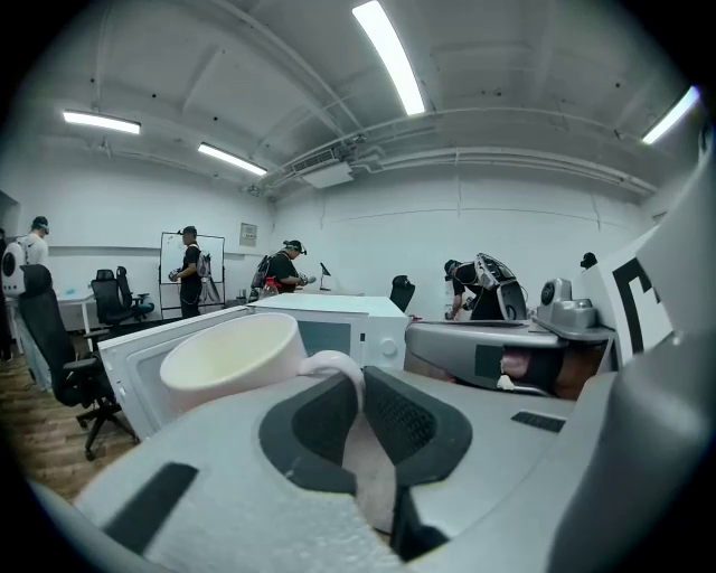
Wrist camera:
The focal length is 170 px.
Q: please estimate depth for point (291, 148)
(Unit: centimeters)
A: roughly 258.9 cm
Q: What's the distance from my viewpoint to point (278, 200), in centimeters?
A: roughly 417.2 cm
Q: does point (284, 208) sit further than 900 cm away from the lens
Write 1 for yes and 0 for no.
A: 0
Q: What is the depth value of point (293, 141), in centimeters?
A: roughly 241.6 cm
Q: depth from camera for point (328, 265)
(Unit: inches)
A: roughly 135.2 in
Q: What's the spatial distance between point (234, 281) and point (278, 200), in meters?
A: roughly 2.471 m
